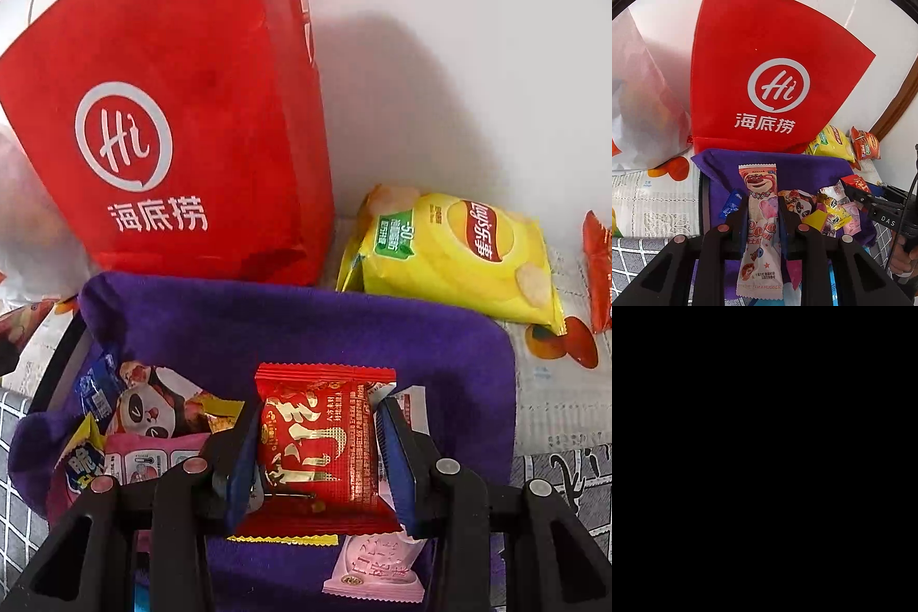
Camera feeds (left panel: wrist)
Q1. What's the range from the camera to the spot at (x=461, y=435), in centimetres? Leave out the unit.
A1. 15.6

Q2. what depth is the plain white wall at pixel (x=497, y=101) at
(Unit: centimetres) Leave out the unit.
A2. 19.9

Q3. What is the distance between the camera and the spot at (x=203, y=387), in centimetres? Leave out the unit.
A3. 21.3

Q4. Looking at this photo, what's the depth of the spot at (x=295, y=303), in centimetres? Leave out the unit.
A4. 21.7

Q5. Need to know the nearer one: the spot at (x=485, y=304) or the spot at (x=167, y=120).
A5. spot at (x=167, y=120)

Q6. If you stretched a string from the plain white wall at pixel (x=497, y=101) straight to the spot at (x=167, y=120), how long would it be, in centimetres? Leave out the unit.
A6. 25.8

